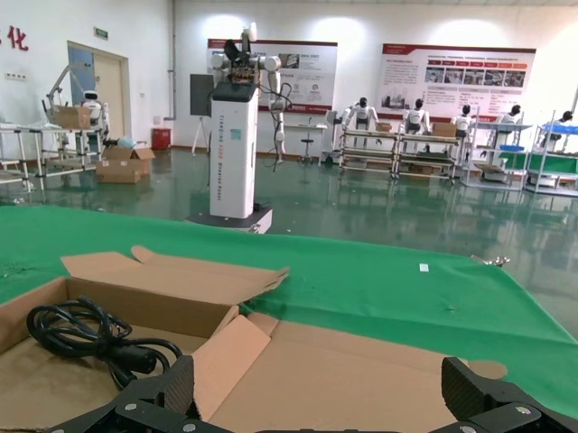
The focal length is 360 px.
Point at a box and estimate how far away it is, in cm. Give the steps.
Pixel: (70, 117)
Opposite edges: (71, 129), (73, 107)
Span in pixels = sqrt((73 - 71)^2 + (129 - 107)^2) = 22 px
Real span ≈ 29.8 cm
Distance = focal length * real span / span in pixels = 360 * 29.8 / 22 = 487.6 cm
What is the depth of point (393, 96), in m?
6.29
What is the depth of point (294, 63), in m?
6.40
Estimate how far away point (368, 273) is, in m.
0.67
